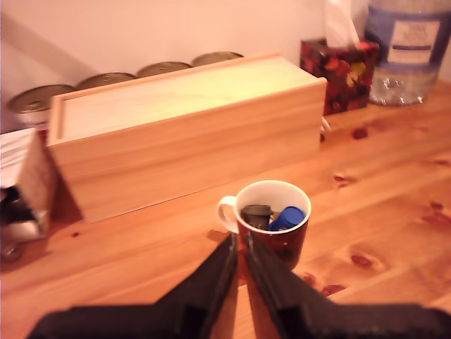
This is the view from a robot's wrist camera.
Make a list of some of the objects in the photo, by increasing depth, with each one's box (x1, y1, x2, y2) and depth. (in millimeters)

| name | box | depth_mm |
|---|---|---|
| red and white mug | [216, 180, 311, 269] | 322 |
| blue bottle cap | [269, 206, 305, 231] | 329 |
| wooden box | [48, 55, 326, 222] | 402 |
| metal can | [8, 84, 75, 131] | 520 |
| metal can | [76, 73, 136, 90] | 564 |
| large plastic water bottle | [365, 0, 451, 105] | 574 |
| metal can | [136, 61, 192, 78] | 586 |
| floral tissue box | [300, 39, 379, 115] | 600 |
| metal can | [192, 52, 244, 67] | 611 |

